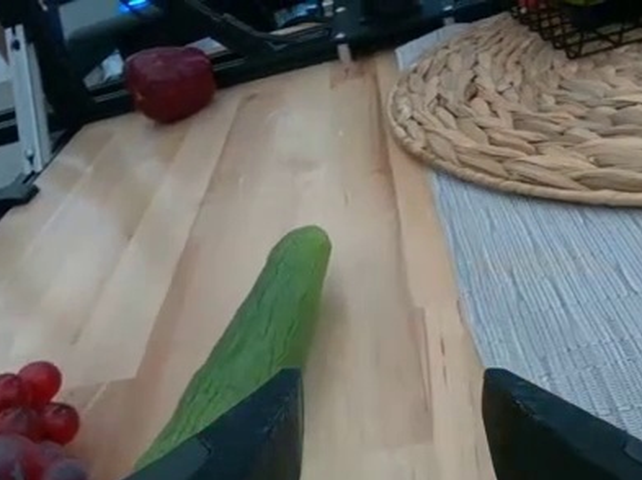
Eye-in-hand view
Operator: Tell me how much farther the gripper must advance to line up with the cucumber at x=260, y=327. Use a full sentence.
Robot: Looking down the gripper's axis, the fingertips are behind the cucumber at x=260, y=327 by 10.2 cm.
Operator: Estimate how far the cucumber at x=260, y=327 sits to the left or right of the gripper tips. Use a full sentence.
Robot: The left/right displacement of the cucumber at x=260, y=327 relative to the tool tip is 4.8 cm to the left.
